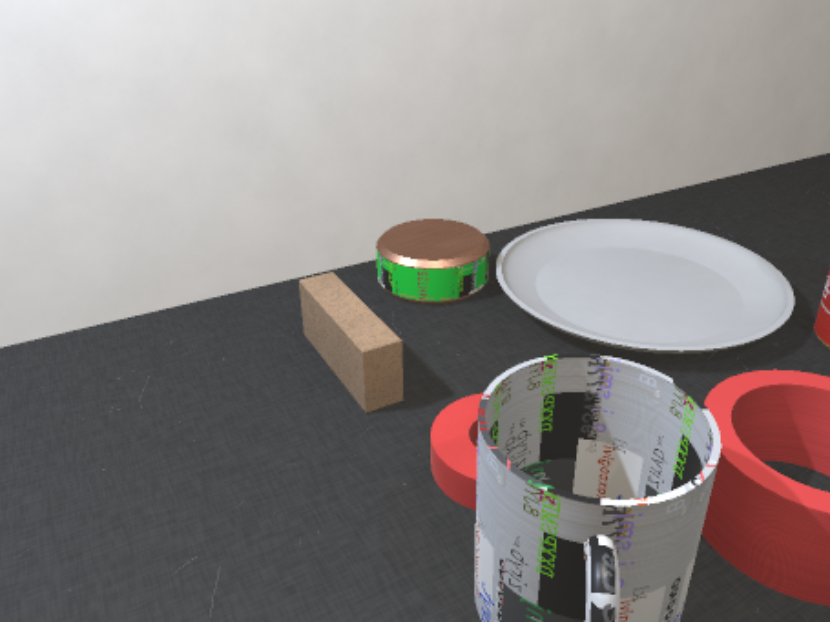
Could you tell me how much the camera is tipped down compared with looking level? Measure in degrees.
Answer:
30
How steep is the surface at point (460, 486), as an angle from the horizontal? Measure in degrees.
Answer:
90
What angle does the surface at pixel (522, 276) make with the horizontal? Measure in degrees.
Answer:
21
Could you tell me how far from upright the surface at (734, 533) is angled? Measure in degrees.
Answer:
0
